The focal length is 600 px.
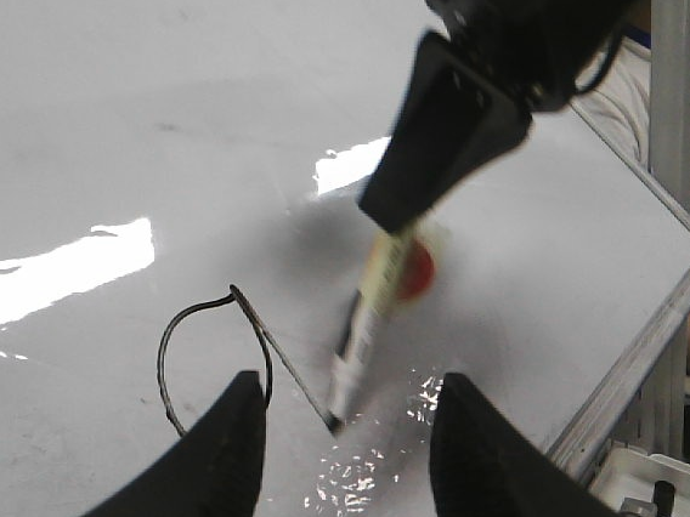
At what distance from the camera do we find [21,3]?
29.8cm

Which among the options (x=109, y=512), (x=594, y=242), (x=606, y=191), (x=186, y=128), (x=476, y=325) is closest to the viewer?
(x=109, y=512)

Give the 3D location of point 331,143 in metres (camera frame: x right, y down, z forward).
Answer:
(-0.008, -0.068, 0.353)

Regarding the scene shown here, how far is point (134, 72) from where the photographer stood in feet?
1.003

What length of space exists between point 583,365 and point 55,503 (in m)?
0.289

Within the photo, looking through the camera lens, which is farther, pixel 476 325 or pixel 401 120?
pixel 476 325

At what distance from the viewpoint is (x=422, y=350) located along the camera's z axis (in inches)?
11.81

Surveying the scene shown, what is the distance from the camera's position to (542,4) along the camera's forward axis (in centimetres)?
19.1

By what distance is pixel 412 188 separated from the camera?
0.247 m

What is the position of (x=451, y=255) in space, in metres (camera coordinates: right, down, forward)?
(0.063, -0.002, 0.353)

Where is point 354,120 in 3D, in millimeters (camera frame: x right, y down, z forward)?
(6, -87, 377)

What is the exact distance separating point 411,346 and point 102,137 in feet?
0.576

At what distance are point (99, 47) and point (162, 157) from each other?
72 millimetres

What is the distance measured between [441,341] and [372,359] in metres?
0.045

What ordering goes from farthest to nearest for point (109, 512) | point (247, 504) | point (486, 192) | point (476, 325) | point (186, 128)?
point (486, 192) → point (476, 325) → point (186, 128) → point (247, 504) → point (109, 512)

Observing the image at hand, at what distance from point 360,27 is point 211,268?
0.263m

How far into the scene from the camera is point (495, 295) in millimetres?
351

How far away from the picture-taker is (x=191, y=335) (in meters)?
0.246

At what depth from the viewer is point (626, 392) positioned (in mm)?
372

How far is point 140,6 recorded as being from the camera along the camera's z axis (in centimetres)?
33.9

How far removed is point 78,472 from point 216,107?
0.194 meters

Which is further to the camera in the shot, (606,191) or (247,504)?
(606,191)

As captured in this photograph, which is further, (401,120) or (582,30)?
(401,120)
